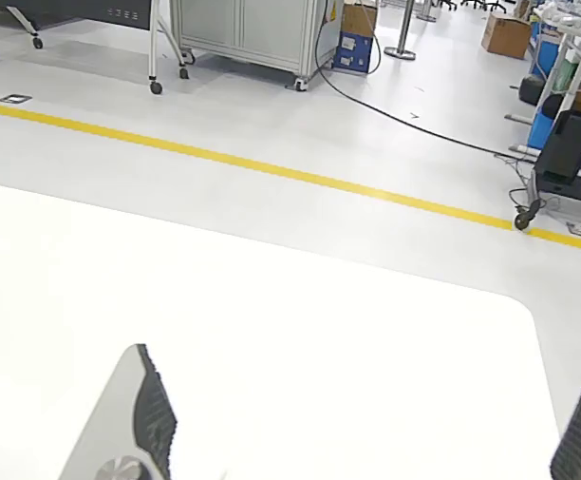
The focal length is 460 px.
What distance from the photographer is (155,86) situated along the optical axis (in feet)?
9.682

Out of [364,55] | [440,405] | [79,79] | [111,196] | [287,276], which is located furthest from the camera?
[364,55]

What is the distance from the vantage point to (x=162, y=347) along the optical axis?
379 mm

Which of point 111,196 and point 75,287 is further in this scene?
point 111,196

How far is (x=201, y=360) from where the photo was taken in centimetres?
37.0

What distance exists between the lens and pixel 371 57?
4197 mm

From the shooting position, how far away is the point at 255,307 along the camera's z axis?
425 mm

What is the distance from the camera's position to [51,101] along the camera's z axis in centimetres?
273.3

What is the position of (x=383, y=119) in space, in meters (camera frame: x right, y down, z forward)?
(0.637, -0.794, 3.091)

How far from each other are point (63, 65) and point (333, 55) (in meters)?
1.989

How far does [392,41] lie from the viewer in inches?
184.63

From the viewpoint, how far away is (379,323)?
419 mm

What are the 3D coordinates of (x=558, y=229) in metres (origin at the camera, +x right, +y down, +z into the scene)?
(1.334, -0.068, 2.110)

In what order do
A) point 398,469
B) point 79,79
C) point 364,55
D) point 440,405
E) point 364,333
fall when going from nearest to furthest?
point 398,469, point 440,405, point 364,333, point 79,79, point 364,55

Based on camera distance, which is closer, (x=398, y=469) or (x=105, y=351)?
(x=398, y=469)

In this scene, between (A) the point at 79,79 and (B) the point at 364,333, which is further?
(A) the point at 79,79

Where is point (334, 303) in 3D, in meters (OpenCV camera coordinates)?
(0.047, 0.061, 0.438)

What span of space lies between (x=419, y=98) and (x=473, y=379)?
3486 millimetres

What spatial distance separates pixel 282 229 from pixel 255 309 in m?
1.501

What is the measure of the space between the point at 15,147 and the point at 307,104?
5.563 ft

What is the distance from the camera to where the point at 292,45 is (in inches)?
129.27

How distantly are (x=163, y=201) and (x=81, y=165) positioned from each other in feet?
1.554

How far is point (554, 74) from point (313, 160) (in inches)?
72.43
